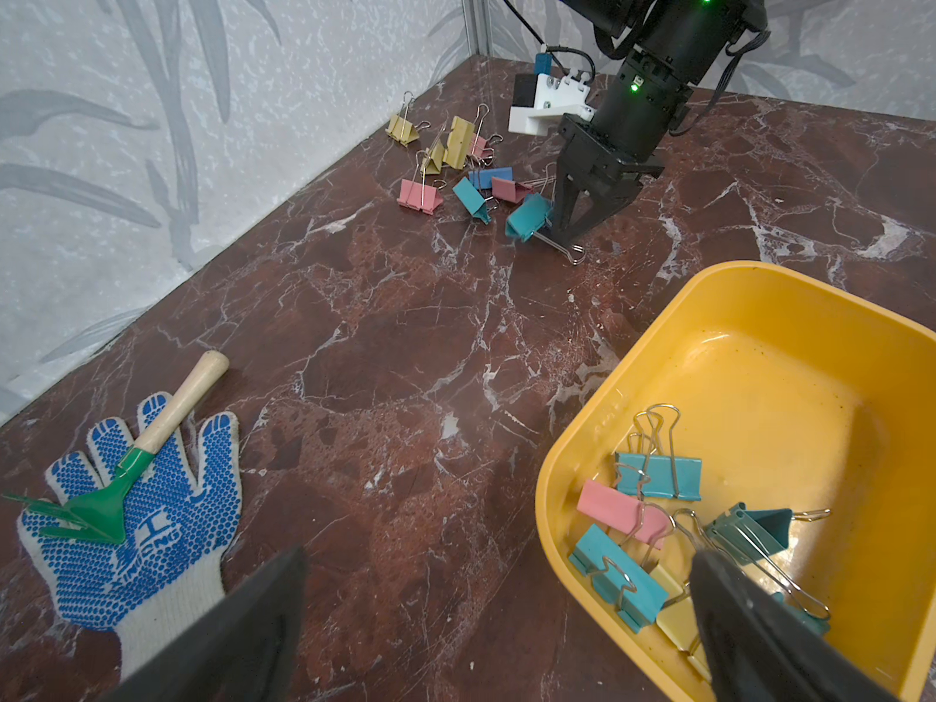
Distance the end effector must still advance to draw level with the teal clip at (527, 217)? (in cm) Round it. It's 35 cm.
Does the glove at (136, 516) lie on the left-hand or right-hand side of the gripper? Should be left.
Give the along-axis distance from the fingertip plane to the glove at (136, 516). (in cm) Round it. Roughly 15 cm.
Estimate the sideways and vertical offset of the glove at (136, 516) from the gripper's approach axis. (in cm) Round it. Move the gripper 26 cm left and 15 cm down.
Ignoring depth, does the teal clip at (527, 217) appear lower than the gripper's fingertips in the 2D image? No.
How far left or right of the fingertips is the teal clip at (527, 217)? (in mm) Looks like 34 mm right.
